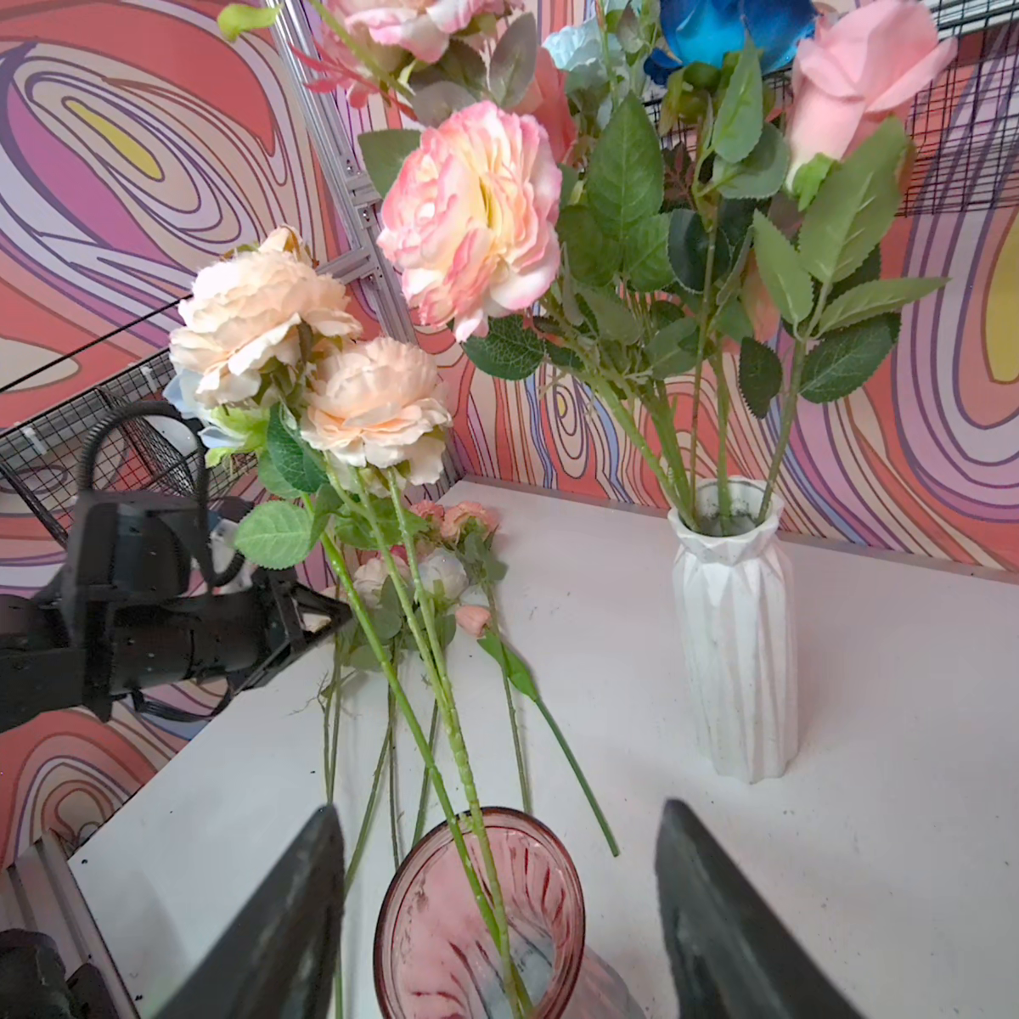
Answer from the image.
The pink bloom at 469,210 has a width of 67 millimetres.
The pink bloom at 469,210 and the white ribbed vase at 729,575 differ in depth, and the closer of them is the pink bloom.
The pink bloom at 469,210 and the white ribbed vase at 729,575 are 274 millimetres apart.
